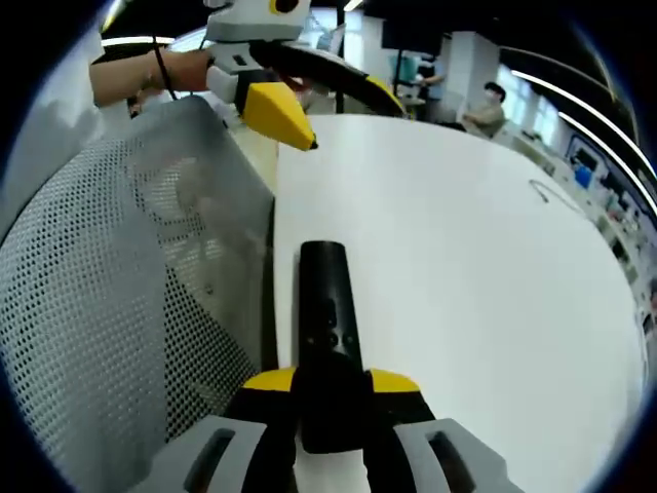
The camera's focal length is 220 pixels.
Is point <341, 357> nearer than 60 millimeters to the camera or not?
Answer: No.
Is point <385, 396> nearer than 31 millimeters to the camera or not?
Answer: No.
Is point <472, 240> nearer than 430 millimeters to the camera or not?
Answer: Yes.
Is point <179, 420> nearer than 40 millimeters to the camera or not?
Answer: No.
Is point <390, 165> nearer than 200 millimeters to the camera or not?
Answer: No.
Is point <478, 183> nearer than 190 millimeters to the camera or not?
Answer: No.
